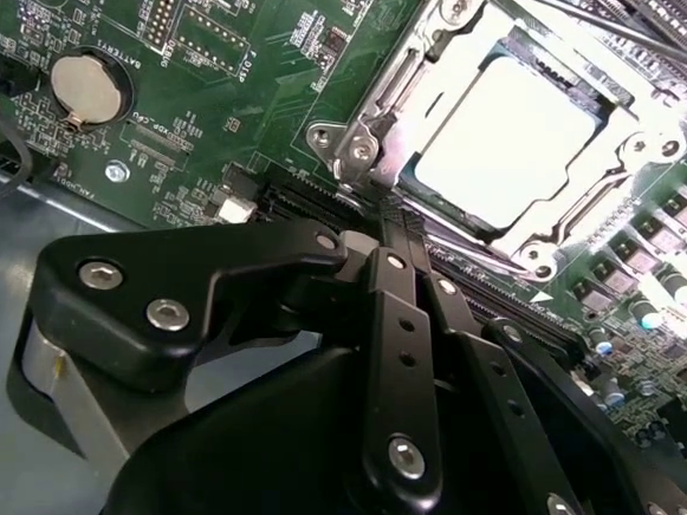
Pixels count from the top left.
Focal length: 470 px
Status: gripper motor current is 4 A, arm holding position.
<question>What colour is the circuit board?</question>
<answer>Green.</answer>
<question>What depth would a depth sensor at the camera report for the cpu located at (x=510, y=135) in cm? Reply in plain English.</question>
<answer>Looks like 13.7 centimetres.</answer>
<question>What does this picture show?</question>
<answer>A black robot gripper is reaching toward slots on a computer circuit board, next to a shiny processor in its socket.</answer>
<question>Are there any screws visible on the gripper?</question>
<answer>Yes, there are several.</answer>
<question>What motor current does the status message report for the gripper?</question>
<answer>The gripper motor current is reported as 4 A.</answer>
<question>Give me the range from the camera to point (x=667, y=213). Measure in cm. Reply in plain English.</question>
<answer>About 15.3 centimetres from the camera.</answer>
